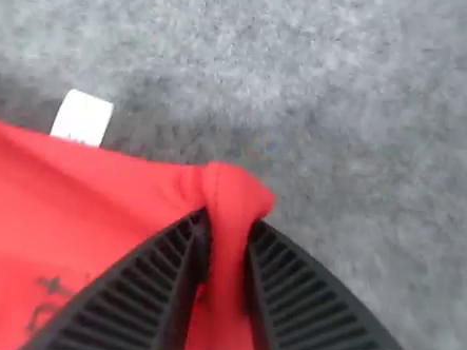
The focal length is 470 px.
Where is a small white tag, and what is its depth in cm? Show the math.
Location: (82, 116)
Edge pixels: (58, 110), (106, 128)
Size in the image = √((106 - 58)² + (128 - 110)²) = 51 px
True size ≈ 1.7 cm
Distance = focal length · true size / size in the image = 470 · 1.7 / 51 = 15.7 cm
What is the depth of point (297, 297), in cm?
9.8
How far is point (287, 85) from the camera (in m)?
0.174
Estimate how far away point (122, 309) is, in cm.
9.2
